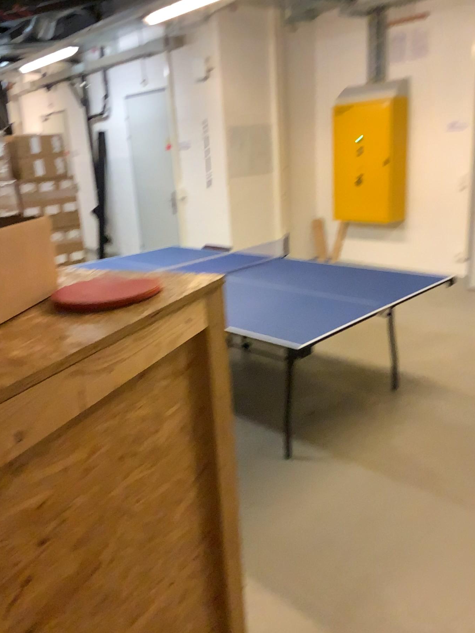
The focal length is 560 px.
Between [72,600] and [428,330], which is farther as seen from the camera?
[428,330]

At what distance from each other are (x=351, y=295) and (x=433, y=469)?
994 mm

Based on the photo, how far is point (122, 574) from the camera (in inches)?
30.2

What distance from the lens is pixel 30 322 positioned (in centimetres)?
75

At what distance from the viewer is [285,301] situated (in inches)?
120

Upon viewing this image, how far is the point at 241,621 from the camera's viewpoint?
3.67 ft

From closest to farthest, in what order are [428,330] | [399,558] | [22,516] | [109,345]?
[22,516] → [109,345] → [399,558] → [428,330]

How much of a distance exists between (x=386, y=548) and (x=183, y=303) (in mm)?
1872

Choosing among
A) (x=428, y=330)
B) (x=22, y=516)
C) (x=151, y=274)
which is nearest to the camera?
(x=22, y=516)

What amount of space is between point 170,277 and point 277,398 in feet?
9.46

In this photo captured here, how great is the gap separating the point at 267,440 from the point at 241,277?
39.7 inches

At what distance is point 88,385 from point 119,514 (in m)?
0.21

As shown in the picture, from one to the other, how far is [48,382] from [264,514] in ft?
6.90

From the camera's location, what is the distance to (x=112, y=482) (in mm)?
725

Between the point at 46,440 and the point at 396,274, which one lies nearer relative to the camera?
the point at 46,440

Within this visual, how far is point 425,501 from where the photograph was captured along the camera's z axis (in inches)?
99.8

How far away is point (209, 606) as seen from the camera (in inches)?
40.1

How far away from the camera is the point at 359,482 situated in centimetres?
271

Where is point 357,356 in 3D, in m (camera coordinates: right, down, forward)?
(0.89, 0.30, 4.19)

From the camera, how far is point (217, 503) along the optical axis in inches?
39.6

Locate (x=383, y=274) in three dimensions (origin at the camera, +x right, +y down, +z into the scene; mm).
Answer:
(921, -264, 3541)

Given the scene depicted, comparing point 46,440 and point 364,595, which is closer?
point 46,440

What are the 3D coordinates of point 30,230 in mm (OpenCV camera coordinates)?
(-279, -117, 754)
